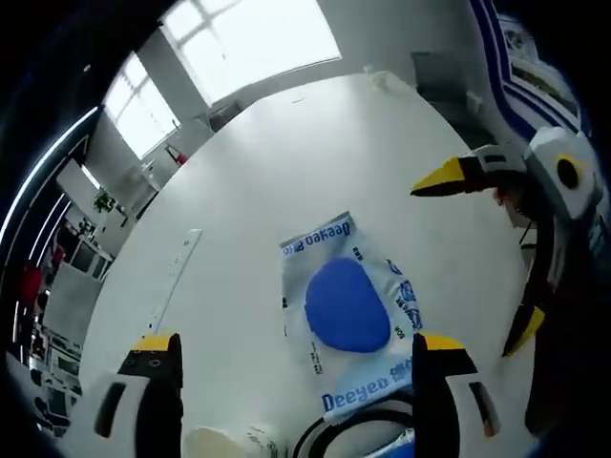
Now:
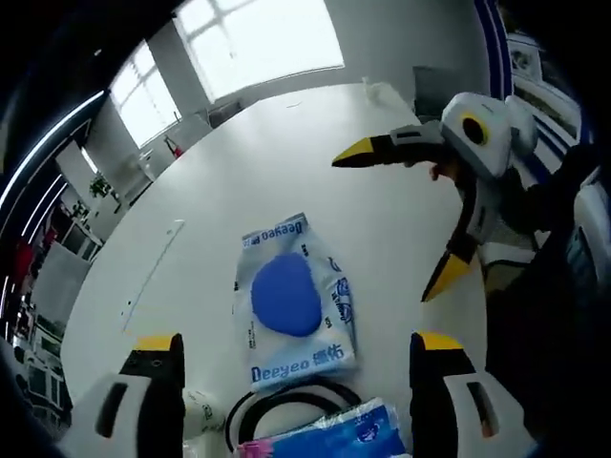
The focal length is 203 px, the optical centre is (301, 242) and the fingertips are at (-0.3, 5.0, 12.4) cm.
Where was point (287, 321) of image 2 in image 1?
[354, 336]
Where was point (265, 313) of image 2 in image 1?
[326, 330]
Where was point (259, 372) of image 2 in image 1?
[331, 399]
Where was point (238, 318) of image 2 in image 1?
[293, 339]
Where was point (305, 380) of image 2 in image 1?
[384, 398]
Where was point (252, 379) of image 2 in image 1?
[324, 408]
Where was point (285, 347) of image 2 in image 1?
[357, 367]
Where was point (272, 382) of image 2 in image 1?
[348, 408]
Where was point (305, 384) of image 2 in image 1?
[380, 401]
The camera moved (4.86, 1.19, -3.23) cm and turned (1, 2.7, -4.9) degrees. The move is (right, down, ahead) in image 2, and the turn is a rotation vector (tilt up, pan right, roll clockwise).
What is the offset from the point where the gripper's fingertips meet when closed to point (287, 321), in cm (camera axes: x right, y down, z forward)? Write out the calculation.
Same point in image 1: (354, 336)
Lens distortion: too large to triangulate
Estimated depth ≈ 20.3 cm
Right of the camera ≈ -1.5 cm
Down from the camera ≈ 8.3 cm
Offset = (right, down, depth) - fingertips = (-1.5, 8.3, 20.3) - (-0.3, 5.0, 12.4) = (-1.2, 3.3, 7.9) cm
Between the fingers? no
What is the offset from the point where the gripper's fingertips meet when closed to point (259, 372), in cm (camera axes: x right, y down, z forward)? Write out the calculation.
Same point in image 1: (331, 399)
Lens distortion: too large to triangulate
Estimated depth ≈ 16.6 cm
Right of the camera ≈ -4.2 cm
Down from the camera ≈ 12.8 cm
Offset = (right, down, depth) - fingertips = (-4.2, 12.8, 16.6) - (-0.3, 5.0, 12.4) = (-3.9, 7.8, 4.2) cm
Between the fingers? no
